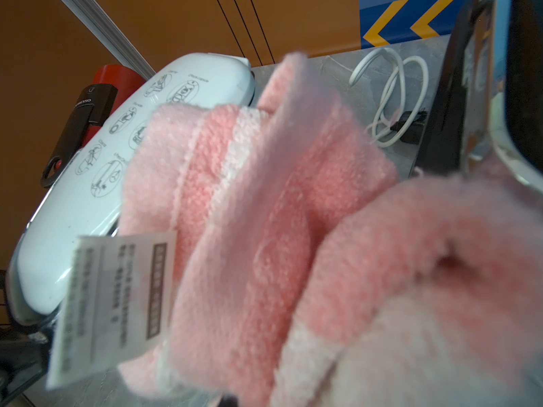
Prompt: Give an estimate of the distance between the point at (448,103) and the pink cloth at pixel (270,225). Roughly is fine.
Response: approximately 141 millimetres

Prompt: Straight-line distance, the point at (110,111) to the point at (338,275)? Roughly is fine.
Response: approximately 364 millimetres

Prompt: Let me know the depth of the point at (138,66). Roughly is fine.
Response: approximately 684 millimetres

